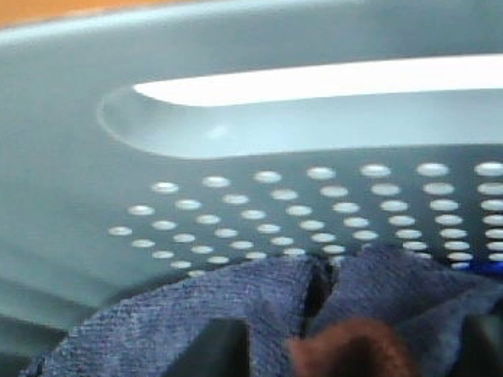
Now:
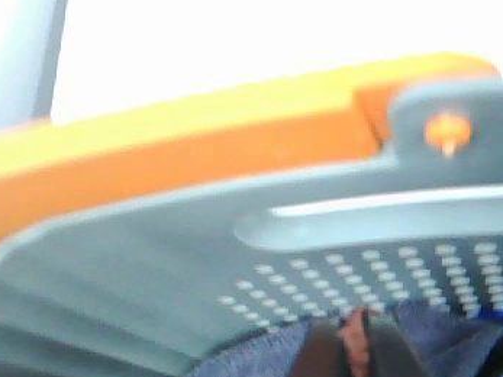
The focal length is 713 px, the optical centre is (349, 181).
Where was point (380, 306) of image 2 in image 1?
[338, 250]
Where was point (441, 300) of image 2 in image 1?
[420, 246]
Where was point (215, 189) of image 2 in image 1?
[37, 31]
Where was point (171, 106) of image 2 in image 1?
out of view
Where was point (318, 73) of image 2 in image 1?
out of view
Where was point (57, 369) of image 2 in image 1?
out of view
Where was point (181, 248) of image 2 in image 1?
[21, 146]
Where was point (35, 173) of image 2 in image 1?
out of view
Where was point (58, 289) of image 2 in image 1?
out of view
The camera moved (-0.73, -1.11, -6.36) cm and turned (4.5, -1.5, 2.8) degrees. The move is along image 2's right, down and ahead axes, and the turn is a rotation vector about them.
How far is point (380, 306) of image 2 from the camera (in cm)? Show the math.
Same point in image 1: (338, 250)
Lens distortion: small
Without the rotation = (338, 250) rotated by (-4.5, 1.5, -2.8) degrees = (361, 307)
Disparity in x = 361 − 380 = -19 px
Pixels from centre = 361 − 349 = 12 px
Depth = (focal length × move right − pixels from centre × move ahead) ÷ disparity = (713 × (-0.73) − 12 × (-6.36)) ÷ (-19) = (-520.49 − (-76.32)) ÷ (-19) = -444.17 ÷ (-19) = 23.4 cm
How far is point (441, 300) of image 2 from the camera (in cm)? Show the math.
Same point in image 1: (420, 246)
Lens distortion: small
Without the rotation = (420, 246) rotated by (-4.5, 1.5, -2.8) degrees = (444, 299)
Disparity in x = 444 − 441 = 3 px, too small to triangulate
Estimated depth ≈ 23.3 cm
